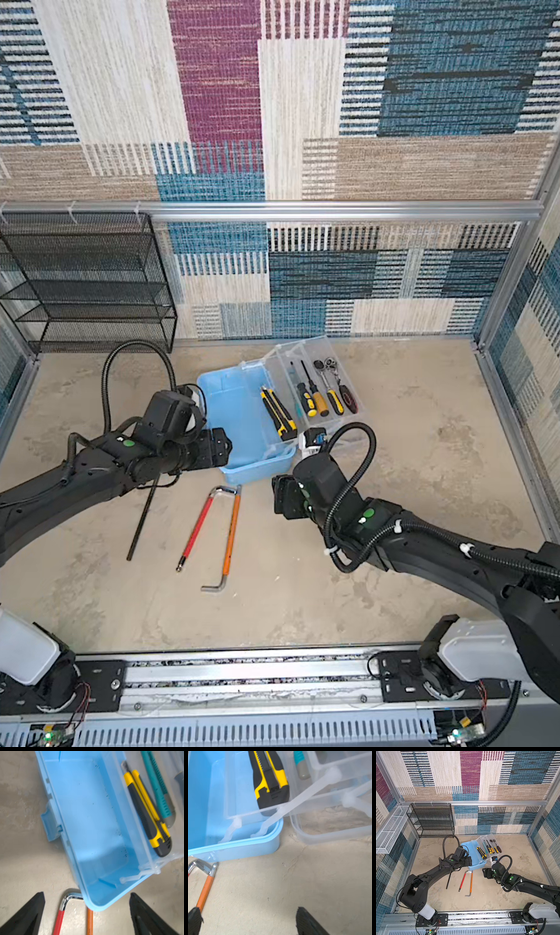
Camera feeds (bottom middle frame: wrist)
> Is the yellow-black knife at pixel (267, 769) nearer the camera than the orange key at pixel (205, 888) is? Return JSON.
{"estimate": true}
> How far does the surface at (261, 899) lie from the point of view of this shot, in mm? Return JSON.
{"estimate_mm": 194}
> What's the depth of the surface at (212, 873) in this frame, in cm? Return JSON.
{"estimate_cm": 20.4}
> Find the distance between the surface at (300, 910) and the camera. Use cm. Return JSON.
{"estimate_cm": 9.6}
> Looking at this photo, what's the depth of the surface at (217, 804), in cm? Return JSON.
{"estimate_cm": 26.6}
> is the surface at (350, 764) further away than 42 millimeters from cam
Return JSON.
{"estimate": true}
